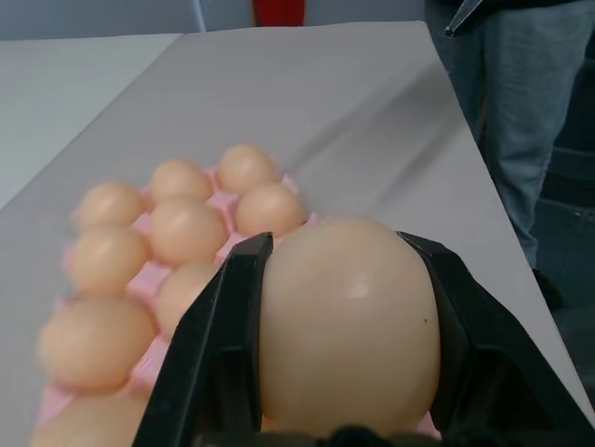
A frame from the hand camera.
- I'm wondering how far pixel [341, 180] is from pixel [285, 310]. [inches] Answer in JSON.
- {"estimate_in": 8}
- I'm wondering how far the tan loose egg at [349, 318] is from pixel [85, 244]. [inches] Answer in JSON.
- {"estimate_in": 6}
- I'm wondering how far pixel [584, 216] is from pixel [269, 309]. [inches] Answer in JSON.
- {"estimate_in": 51}
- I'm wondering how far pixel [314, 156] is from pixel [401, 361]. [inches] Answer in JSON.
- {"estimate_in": 10}
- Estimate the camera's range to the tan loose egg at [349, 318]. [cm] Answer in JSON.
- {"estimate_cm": 6}
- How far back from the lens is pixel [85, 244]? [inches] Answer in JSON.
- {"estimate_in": 7}
